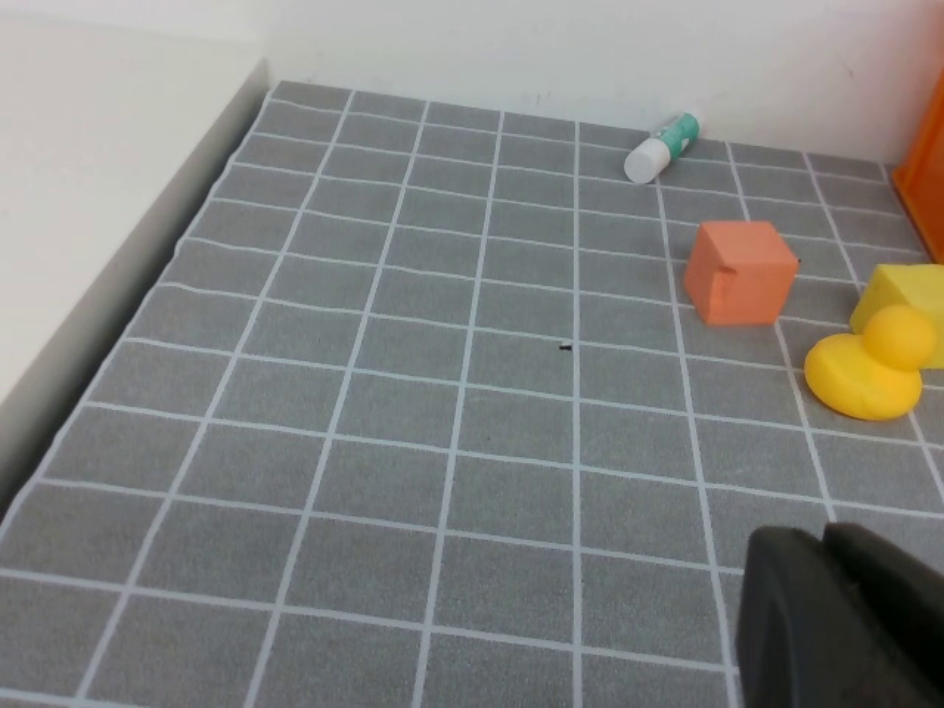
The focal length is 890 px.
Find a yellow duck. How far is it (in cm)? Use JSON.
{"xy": [863, 375], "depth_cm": 37.3}
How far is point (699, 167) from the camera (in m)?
0.546
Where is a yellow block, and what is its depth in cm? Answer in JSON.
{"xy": [916, 286], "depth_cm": 39.8}
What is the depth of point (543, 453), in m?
0.350
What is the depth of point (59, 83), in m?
0.525
